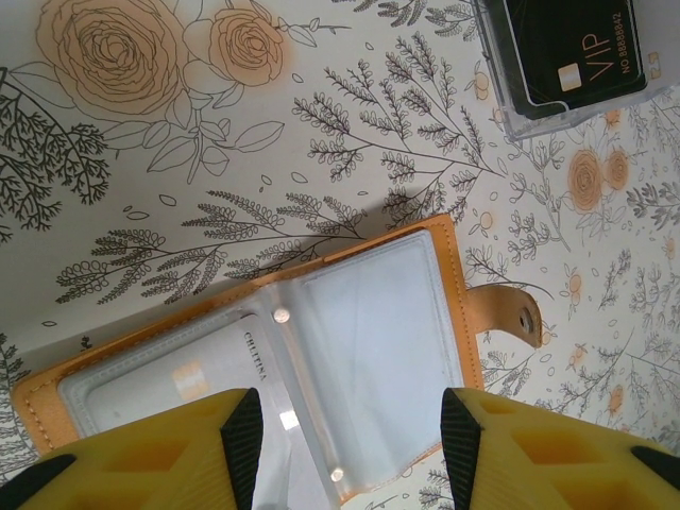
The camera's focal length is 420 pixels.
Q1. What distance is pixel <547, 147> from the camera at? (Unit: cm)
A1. It's roughly 23.8 cm from the lens.

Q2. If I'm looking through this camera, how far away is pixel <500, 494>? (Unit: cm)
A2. 6.1 cm.

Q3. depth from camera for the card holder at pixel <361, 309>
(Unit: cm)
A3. Maybe 15.8 cm.

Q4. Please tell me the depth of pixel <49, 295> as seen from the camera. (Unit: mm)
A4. The camera is 118 mm from pixel <49, 295>.

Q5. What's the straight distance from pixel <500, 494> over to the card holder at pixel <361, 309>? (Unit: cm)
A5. About 9.9 cm, straight-line.

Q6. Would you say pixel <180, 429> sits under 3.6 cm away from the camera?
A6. Nope

